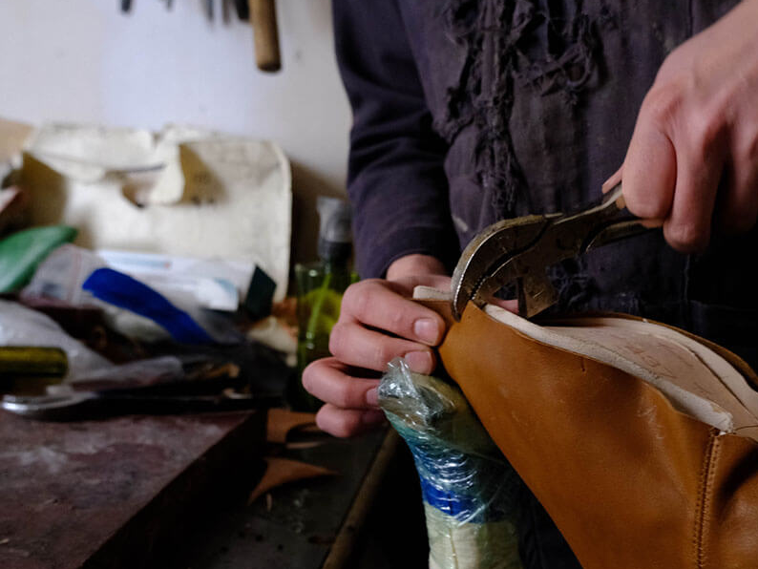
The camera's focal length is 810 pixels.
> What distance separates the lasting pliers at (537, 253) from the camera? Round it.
About 34cm.
